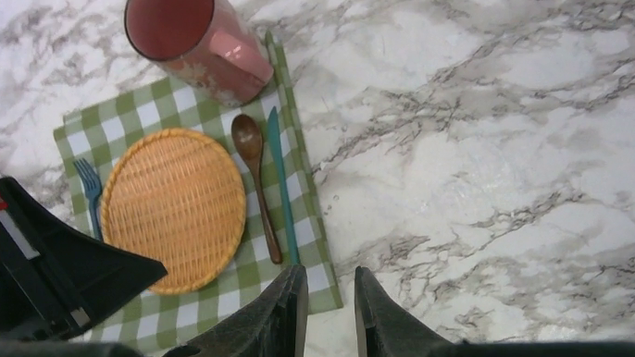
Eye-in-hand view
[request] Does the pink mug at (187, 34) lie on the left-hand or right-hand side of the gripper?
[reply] Confirmed: left.
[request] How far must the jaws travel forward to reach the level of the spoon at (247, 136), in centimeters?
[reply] 25.8 cm.
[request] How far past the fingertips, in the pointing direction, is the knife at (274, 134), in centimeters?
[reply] Around 26.5 cm forward.
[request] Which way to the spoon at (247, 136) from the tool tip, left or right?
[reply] Left, as far as I can tell.
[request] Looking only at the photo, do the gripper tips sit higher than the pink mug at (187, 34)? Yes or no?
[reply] No.
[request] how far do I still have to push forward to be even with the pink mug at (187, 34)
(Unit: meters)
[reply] Still 0.249 m.
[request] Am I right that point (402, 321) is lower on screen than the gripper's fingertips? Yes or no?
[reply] Yes.
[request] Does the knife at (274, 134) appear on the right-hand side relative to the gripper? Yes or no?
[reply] no
